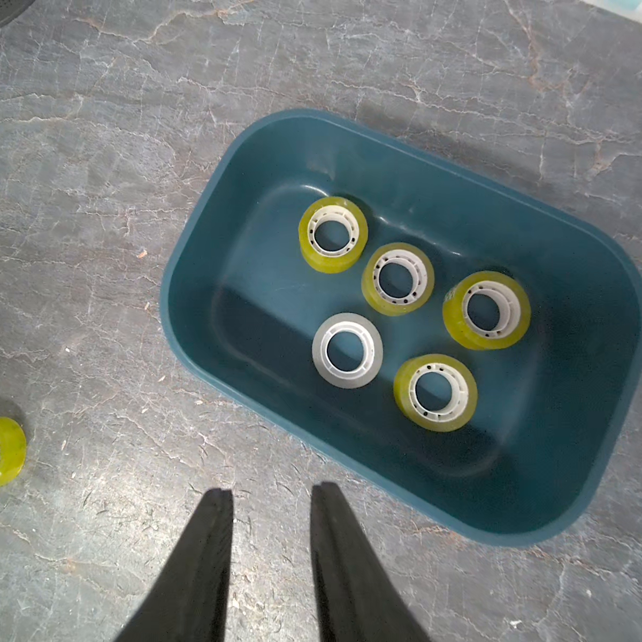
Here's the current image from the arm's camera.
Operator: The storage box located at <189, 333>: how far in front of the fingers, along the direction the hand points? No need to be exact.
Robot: 0.14 meters.
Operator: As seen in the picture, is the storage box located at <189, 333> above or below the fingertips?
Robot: Above.
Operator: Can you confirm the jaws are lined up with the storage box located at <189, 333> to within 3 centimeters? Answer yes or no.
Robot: No.
